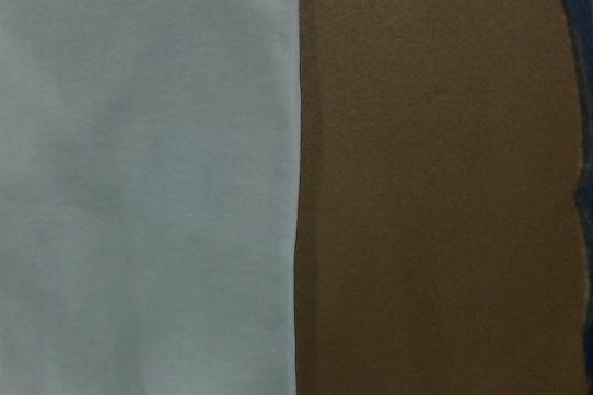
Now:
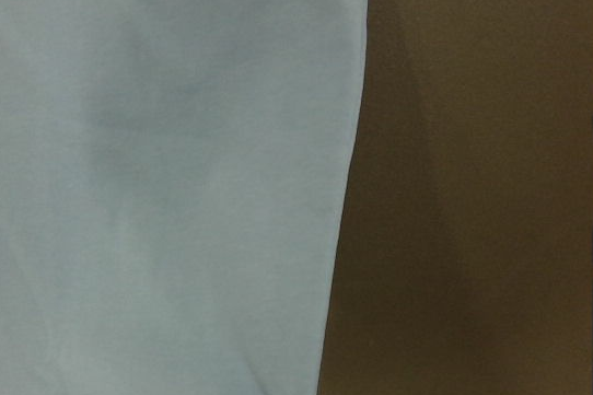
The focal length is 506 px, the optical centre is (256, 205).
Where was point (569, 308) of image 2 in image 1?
out of view
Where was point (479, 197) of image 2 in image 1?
[442, 289]
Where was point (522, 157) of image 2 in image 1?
[491, 238]
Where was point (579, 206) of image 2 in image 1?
[562, 300]
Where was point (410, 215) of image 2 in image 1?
[359, 311]
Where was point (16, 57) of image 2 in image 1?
out of view
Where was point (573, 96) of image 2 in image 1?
[548, 166]
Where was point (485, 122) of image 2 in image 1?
[445, 195]
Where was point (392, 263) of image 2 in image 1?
[337, 373]
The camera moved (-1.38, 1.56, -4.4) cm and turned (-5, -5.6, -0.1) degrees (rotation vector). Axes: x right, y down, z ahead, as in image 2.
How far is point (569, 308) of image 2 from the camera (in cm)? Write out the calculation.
In image 1: out of view, so can't triangulate
Depth ≈ 19.1 cm
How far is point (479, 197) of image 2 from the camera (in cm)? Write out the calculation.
In image 1: (442, 289)
Lens distortion: small
Corrected for the turn = (442, 289) rotated by (5, 5.6, 0.1) degrees = (498, 247)
Shift in y = 247 - 197 = 50 px
Pixels from centre = 247 - 205 = 42 px
Depth = (focal length × move down - pixels from centre × move ahead) / shift = (506 × 1.56 - 42 × (-4.4)) / 50 = (789.36 - (-184.8)) / 50 = 974.16 / 50 = 19.5 cm
